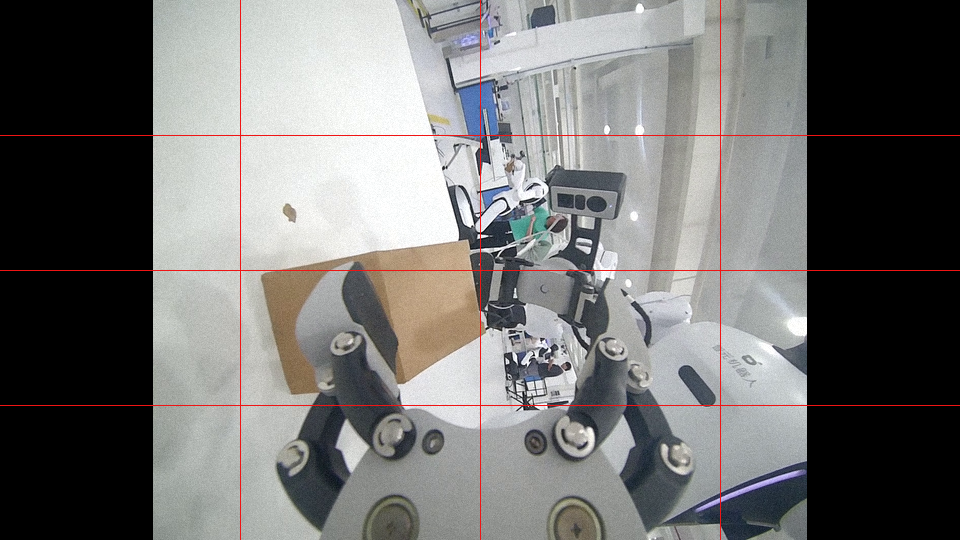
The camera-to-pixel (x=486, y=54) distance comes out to 434 cm.
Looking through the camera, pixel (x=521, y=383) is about 530 cm away.
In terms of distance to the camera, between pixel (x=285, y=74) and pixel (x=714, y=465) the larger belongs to pixel (x=714, y=465).
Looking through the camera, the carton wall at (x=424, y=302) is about 17 cm away.
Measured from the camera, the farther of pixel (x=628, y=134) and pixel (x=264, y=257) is pixel (x=628, y=134).
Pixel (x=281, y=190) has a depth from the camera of 17 cm.
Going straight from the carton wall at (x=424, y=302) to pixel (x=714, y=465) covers 42 cm.
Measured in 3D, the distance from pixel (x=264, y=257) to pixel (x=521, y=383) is 579 cm.
